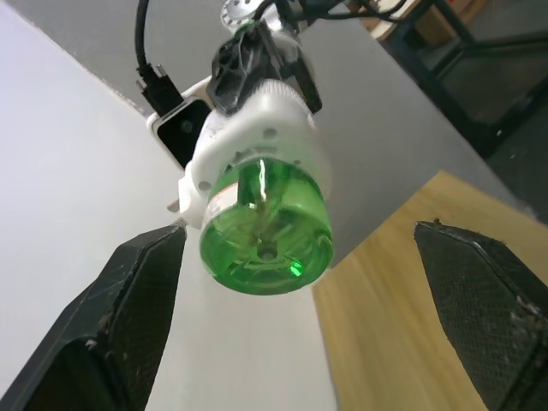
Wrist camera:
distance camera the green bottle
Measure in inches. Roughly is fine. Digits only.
4
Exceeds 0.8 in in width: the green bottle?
Yes.
